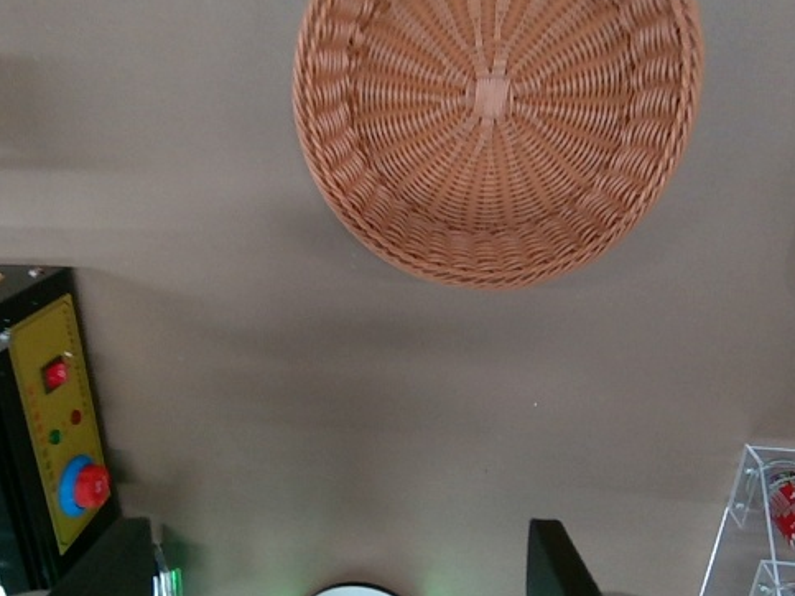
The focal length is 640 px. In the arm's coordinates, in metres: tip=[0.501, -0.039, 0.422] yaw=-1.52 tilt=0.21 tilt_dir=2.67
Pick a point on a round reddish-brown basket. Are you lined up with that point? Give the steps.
Round reddish-brown basket: at (499, 76)
Going straight down, the gripper lands at: (426, 225)
Error right in the picture ≈ 0.056 m
Error up in the picture ≈ 0.116 m
Picture right, in the arm's axes = (cos(yaw), sin(yaw)) = (cos(-1.52), sin(-1.52)) = (0.051, -0.999)
Picture up, in the arm's axes = (-sin(yaw), cos(yaw)) = (0.999, 0.051)
Move = error right * picture right + error up * picture up = 0.056 * (0.051, -0.999) + 0.116 * (0.999, 0.051) = (0.119, -0.050) m
Target = tip + move = (0.501, -0.039) + (0.119, -0.050) = (0.620, -0.089) m
Distance to move = sqrt(0.119^2 + (-0.050)^2) = 0.129 m
Lined up (within 0.02 m)? 0.129 >= 0.02, so no
